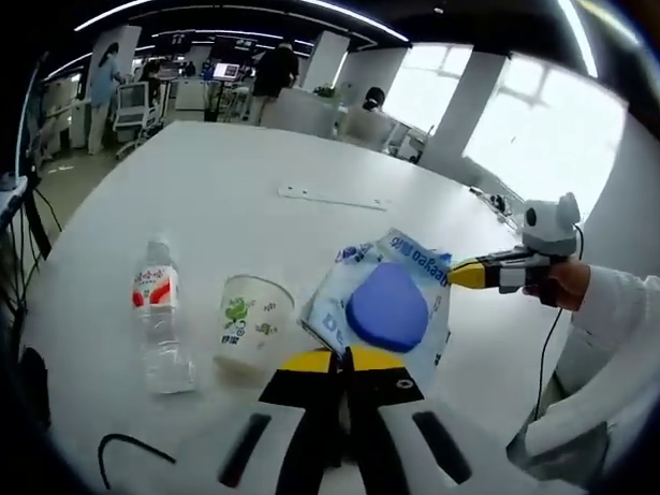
<question>Need depth of pixel (x=385, y=306) from the camera. Give it in mm. No need to be exact.</question>
<answer>167</answer>
<question>Distance of pixel (x=366, y=305) from the lens in mm? No need to be exact.</question>
<answer>158</answer>
<question>Which one is more in the foreground, pixel (x=457, y=296) or the blue oval lid located at (x=389, y=305)?</question>
<answer>blue oval lid located at (x=389, y=305)</answer>
<question>Can you tell if pixel (x=431, y=92) is closer to the camera than pixel (x=152, y=214)?</question>
<answer>No</answer>
<question>Which is nearest the camera out of pixel (x=187, y=304) and pixel (x=404, y=115)?</question>
<answer>pixel (x=187, y=304)</answer>
<question>Find the real distance, not the image one, between the blue oval lid located at (x=389, y=305) and pixel (x=431, y=92). Give it in mm. No need to be exact.</question>
<answer>3918</answer>
